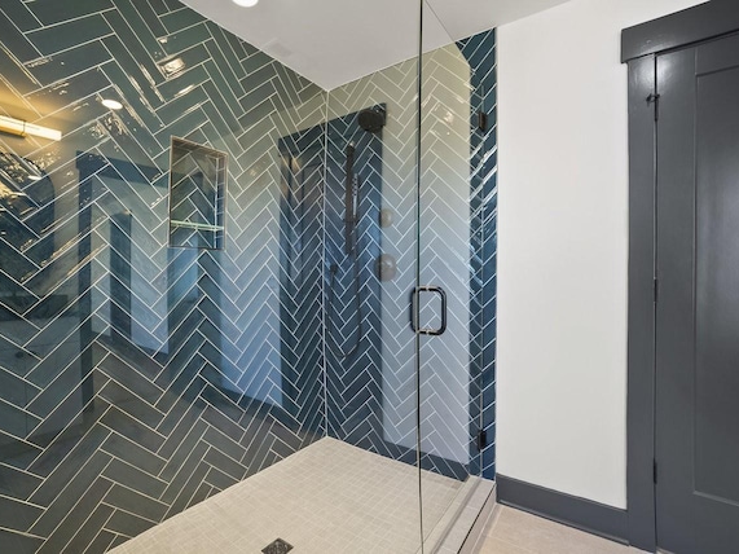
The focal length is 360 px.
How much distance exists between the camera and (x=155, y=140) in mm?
1641

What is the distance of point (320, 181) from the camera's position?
2.34 meters

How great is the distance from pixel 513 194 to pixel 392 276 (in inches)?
30.9

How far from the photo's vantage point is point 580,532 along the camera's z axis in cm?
170

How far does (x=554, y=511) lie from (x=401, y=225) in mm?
1606

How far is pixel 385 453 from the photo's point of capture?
6.61 ft

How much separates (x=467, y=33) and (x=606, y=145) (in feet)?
3.33

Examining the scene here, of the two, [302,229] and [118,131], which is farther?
[302,229]

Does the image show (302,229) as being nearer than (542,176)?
No

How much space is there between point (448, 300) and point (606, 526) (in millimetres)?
1239

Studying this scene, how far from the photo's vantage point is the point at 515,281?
1936 millimetres

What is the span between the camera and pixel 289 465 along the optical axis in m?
2.15

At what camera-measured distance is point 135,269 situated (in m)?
1.58

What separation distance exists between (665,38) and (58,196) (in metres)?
2.57

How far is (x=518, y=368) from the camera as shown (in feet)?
6.29

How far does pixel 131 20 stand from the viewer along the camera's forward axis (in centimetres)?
155

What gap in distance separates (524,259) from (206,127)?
5.88ft

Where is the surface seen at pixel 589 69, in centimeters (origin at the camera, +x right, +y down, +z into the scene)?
(105, -100, 174)

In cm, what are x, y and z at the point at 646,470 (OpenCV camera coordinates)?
(121, 85, 159)

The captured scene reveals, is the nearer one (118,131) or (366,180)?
(118,131)

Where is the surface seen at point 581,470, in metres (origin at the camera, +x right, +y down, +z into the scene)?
(1.02, 0.93, 1.74)
